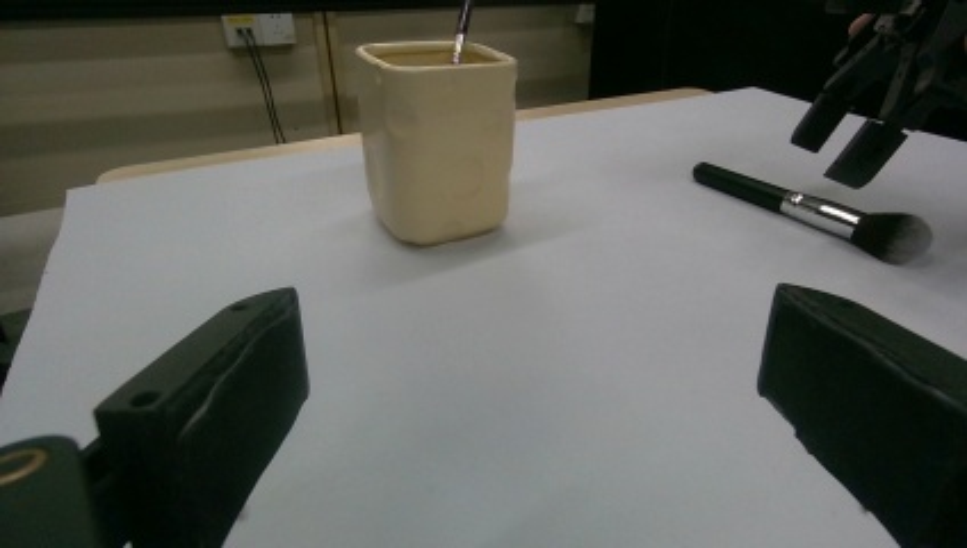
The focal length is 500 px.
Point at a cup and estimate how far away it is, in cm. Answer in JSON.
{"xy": [436, 138], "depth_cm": 27.5}
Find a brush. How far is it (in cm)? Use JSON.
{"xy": [815, 213], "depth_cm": 34.8}
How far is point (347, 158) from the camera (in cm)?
44.2
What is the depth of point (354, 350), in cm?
23.7
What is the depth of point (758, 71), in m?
1.22
